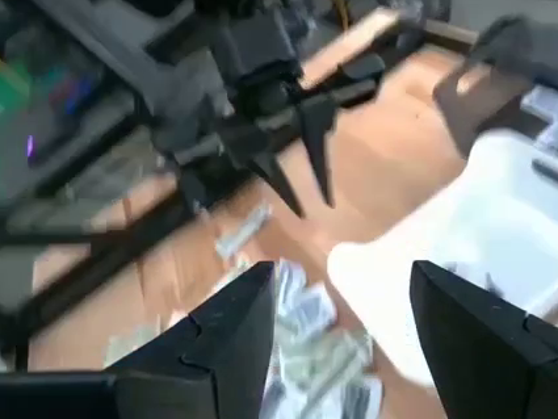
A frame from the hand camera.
Which is farther from the spot the photo was taken from, the point at (103, 134) or the point at (460, 170)?
Answer:
the point at (103, 134)
What's the range from the camera to the point at (180, 297)? A rough figure will do. Write numbers in words.
Answer:
fifty-three centimetres
Quick one: the point at (532, 172) or the point at (324, 32), which is farther out from the camera?
Answer:
the point at (324, 32)
